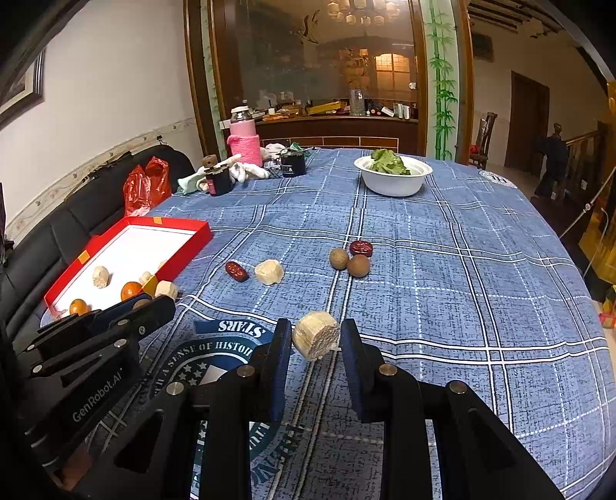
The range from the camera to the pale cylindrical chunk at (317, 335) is 0.114 m.
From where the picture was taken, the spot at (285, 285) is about 0.251 m away.
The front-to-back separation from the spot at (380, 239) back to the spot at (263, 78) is 0.893 m.
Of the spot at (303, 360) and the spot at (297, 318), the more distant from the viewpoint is the spot at (297, 318).
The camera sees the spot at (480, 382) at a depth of 0.139 m.
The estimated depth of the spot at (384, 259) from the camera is 0.270 m.
